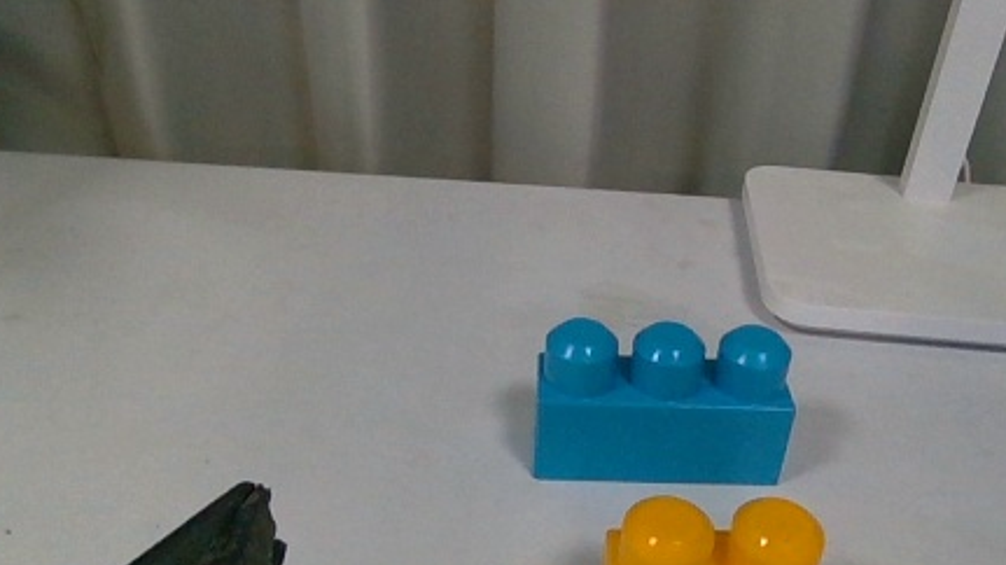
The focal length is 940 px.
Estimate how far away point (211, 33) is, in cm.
60.2
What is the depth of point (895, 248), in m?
0.504
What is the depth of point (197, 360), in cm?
41.7
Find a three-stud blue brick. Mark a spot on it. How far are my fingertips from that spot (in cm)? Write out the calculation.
Where the fingertips would meet: at (658, 516), depth ≈ 10.2 cm
Three-stud blue brick: at (661, 414), depth ≈ 34.3 cm
Forward = object depth - fingertip depth = 34.3 - 10.2 = 24.1 cm
Right of the fingertips ≈ 2.6 cm
Down from the fingertips ≈ 0.6 cm
Distance = √(forward² + right² + down²) = √(24.1² + 2.6² + 0.6²) = 24.2 cm
